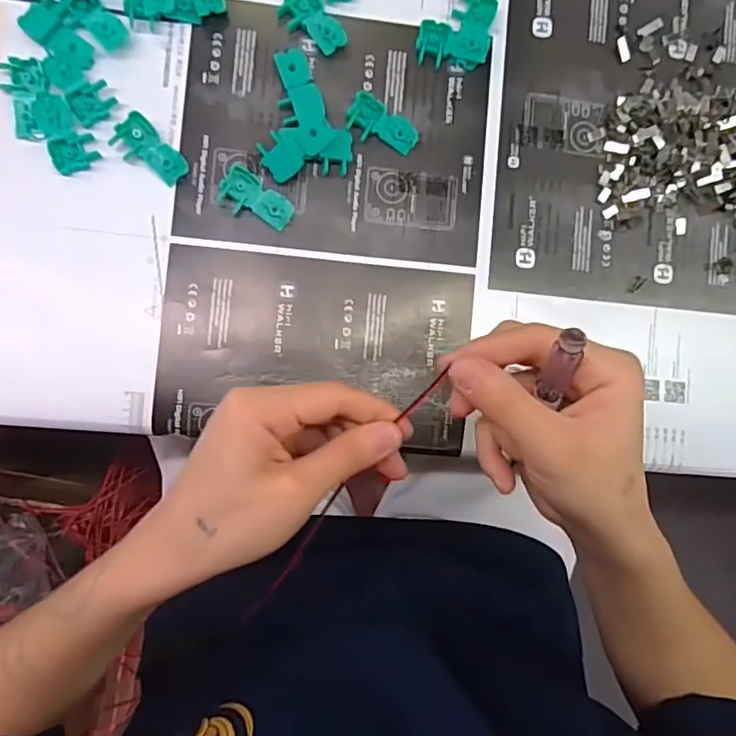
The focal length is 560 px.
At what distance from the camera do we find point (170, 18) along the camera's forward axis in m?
0.332

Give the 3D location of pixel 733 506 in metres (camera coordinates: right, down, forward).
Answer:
(0.741, 0.280, 1.142)

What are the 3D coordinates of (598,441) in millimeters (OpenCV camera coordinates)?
(95, 30, 232)

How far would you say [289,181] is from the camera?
0.335m

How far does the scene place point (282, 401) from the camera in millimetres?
238

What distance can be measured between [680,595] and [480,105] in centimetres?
29.9

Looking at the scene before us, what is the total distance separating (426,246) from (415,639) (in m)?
0.220

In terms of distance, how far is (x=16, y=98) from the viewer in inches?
12.45

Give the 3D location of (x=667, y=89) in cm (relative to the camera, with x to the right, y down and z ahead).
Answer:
(18.9, -17.6, 35.6)

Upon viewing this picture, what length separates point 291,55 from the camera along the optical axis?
1.093 ft

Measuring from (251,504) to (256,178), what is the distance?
196 millimetres

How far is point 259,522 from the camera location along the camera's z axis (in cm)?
23.0

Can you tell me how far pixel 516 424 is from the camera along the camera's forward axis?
9.01 inches

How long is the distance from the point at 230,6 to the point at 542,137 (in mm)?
205

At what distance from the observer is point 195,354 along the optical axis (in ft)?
1.069

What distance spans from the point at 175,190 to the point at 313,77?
0.106 meters

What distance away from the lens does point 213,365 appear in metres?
0.326

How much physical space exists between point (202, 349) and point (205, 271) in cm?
4.5
